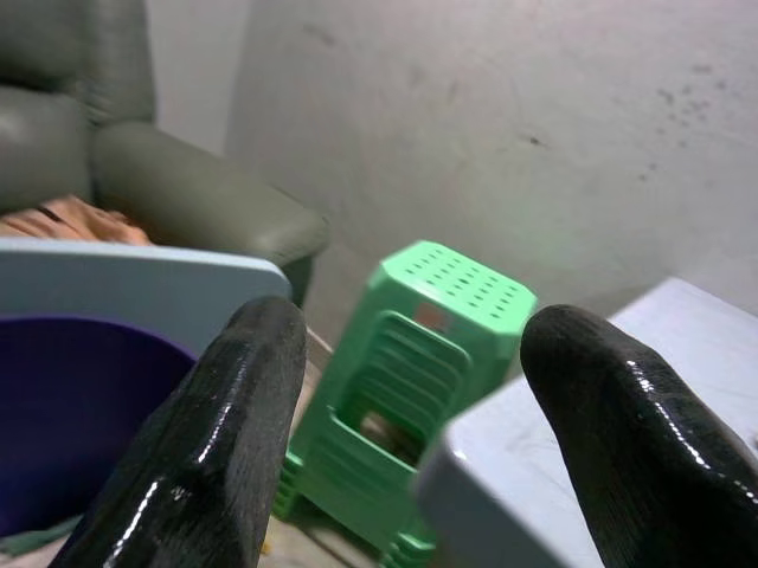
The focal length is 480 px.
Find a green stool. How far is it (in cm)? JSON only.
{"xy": [432, 334], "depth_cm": 79.4}
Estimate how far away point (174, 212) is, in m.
0.893
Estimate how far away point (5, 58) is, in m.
0.863
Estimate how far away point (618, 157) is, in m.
0.891
